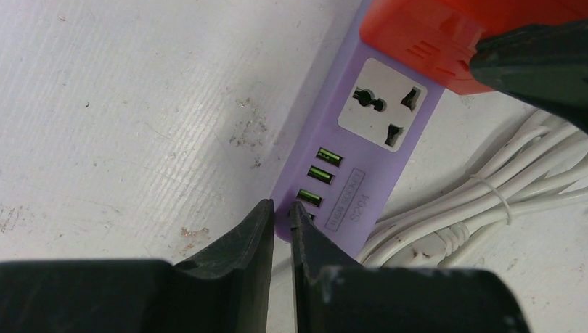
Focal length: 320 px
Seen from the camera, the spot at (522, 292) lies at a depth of 215 millimeters.
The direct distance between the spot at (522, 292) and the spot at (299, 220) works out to 200 millimeters.
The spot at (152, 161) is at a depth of 167 millimeters.
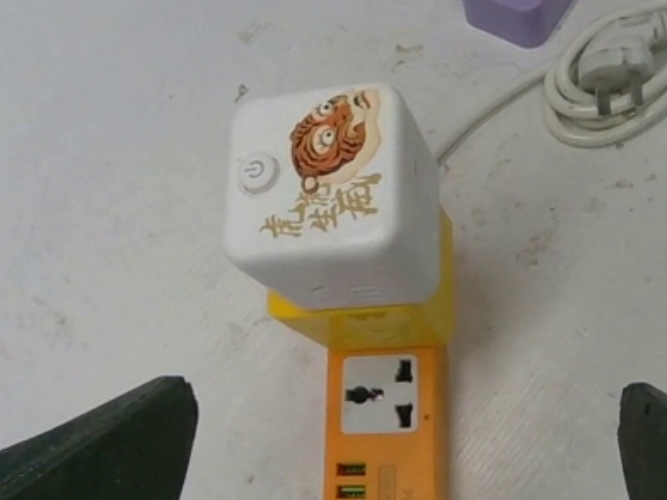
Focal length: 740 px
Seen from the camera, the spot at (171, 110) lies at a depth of 448 millimeters.
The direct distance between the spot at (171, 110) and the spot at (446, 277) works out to 226 millimeters.
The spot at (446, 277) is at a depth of 293 millimeters.
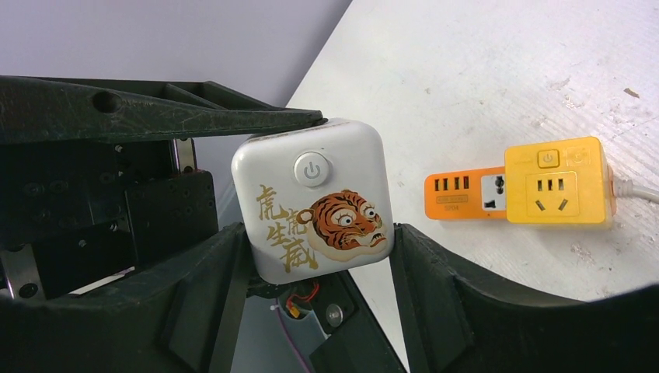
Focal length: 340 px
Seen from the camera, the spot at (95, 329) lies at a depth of 50 millimeters.
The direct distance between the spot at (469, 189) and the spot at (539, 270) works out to 96 millimeters.
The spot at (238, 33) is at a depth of 521 millimeters.
